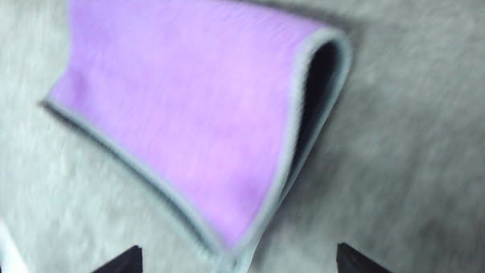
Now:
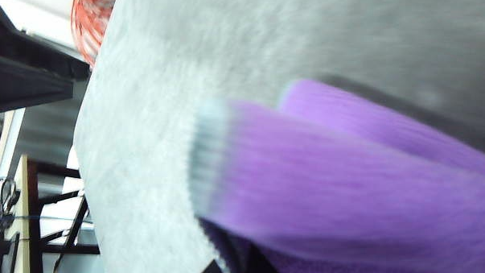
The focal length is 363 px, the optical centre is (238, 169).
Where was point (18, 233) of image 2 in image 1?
out of view
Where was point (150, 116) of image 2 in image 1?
[12, 69]
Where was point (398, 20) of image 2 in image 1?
out of view
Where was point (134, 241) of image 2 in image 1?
[14, 172]
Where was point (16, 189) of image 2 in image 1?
out of view
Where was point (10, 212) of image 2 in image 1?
out of view
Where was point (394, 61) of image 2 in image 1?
out of view
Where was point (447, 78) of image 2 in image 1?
out of view
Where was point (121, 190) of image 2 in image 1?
[0, 141]
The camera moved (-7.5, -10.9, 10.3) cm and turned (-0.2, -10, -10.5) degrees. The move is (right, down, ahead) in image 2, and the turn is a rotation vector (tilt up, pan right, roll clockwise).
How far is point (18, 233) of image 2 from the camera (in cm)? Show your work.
Match in image 1: out of view, so can't triangulate
Estimated depth ~ 91.9 cm
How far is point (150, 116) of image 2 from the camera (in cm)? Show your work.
Match in image 1: (12, 69)
Lens distortion: small
Without the rotation = (12, 69) rotated by (0.2, 10, 10.5) degrees = (111, 45)
Parallax in y = 45 - 116 = -71 px
Pixels from centre = 45 - 169 = -124 px
Depth = (focal length * move down - pixels from centre * move ahead) / parallax = (363 * (-10.9) - (-124) * 10.3) / (-71) = (-3956.7 - (-1277.2)) / (-71) = -2679.5 / (-71) = 37.7 cm
